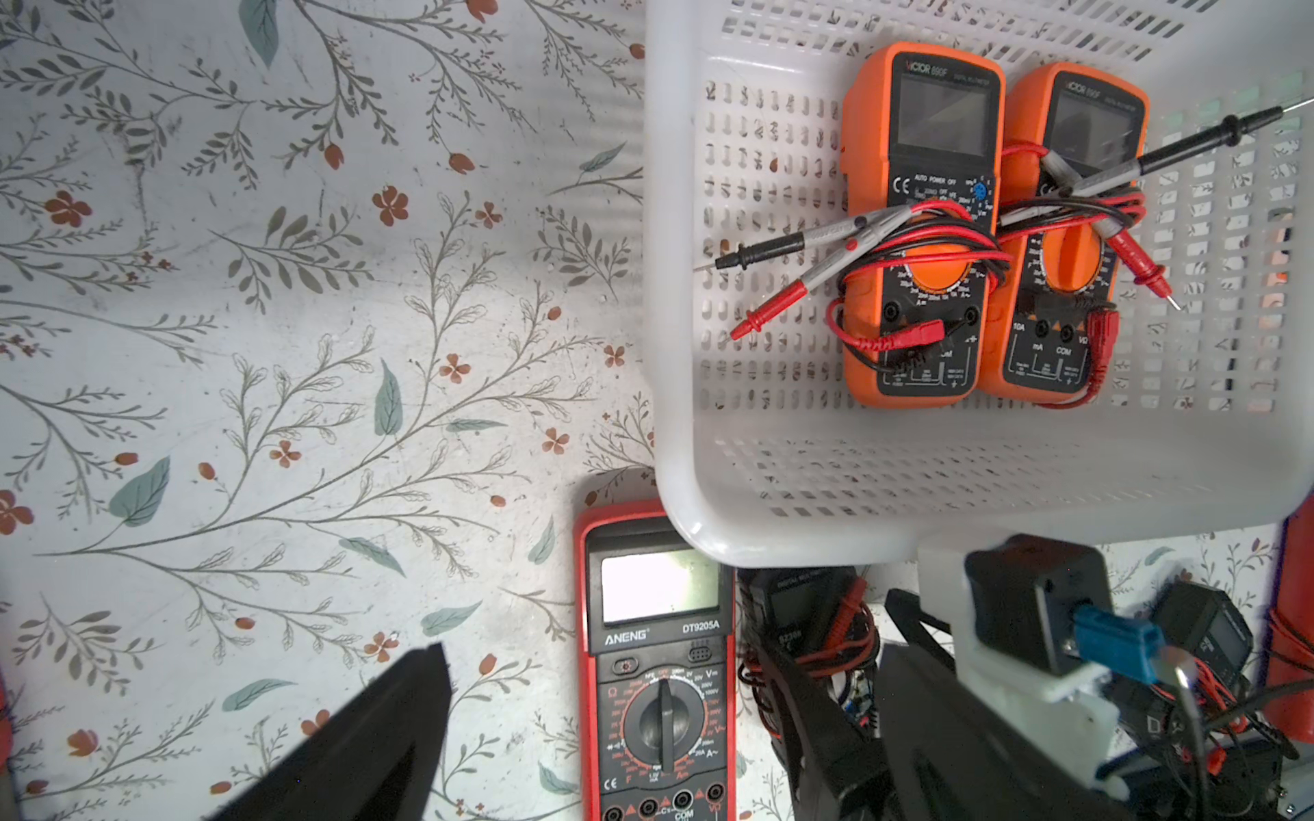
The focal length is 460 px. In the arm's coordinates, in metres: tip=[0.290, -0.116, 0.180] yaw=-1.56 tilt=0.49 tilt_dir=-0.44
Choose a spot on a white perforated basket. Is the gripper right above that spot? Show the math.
White perforated basket: pixel (796, 477)
Spot straight below the gripper: (588, 496)
Error right in the picture: about 0.093 m
Error up in the picture: about 0.017 m
Picture right, in the arm's axes = (cos(yaw), sin(yaw)) = (cos(-1.56), sin(-1.56)) = (0.011, -1.000)
Picture up, in the arm's axes = (-sin(yaw), cos(yaw)) = (1.000, 0.011)
Move = error right * picture right + error up * picture up = 0.093 * (0.011, -1.000) + 0.017 * (1.000, 0.011) = (0.018, -0.093) m
Target = tip + move = (0.290, -0.116) + (0.018, -0.093) = (0.308, -0.209) m
Length of the move = sqrt(0.018^2 + (-0.093)^2) = 0.095 m
Lined up (within 0.02 m)? 0.095 >= 0.02, so no
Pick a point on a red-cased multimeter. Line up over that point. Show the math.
Red-cased multimeter: pixel (654, 594)
Spot straight below the gripper: (588, 496)
Error right in the picture: about 0.032 m
Error up in the picture: about -0.043 m
Picture right, in the arm's axes = (cos(yaw), sin(yaw)) = (cos(-1.56), sin(-1.56)) = (0.011, -1.000)
Picture up, in the arm's axes = (-sin(yaw), cos(yaw)) = (1.000, 0.011)
Move = error right * picture right + error up * picture up = 0.032 * (0.011, -1.000) + (-0.043) * (1.000, 0.011) = (-0.043, -0.032) m
Target = tip + move = (0.290, -0.116) + (-0.043, -0.032) = (0.247, -0.148) m
Length of the move = sqrt((-0.043)^2 + (-0.032)^2) = 0.054 m
Lined up before moving (within 0.02 m)? 0.054 >= 0.02, so no
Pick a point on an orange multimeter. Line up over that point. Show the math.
Orange multimeter: pixel (1074, 109)
Spot straight below the gripper: (588, 496)
Error right in the picture: about 0.268 m
Error up in the picture: about 0.204 m
Picture right, in the arm's axes = (cos(yaw), sin(yaw)) = (cos(-1.56), sin(-1.56)) = (0.011, -1.000)
Picture up, in the arm's axes = (-sin(yaw), cos(yaw)) = (1.000, 0.011)
Move = error right * picture right + error up * picture up = 0.268 * (0.011, -1.000) + 0.204 * (1.000, 0.011) = (0.207, -0.266) m
Target = tip + move = (0.290, -0.116) + (0.207, -0.266) = (0.497, -0.382) m
Length of the move = sqrt(0.207^2 + (-0.266)^2) = 0.337 m
Lined up before moving (within 0.02 m)? 0.337 >= 0.02, so no
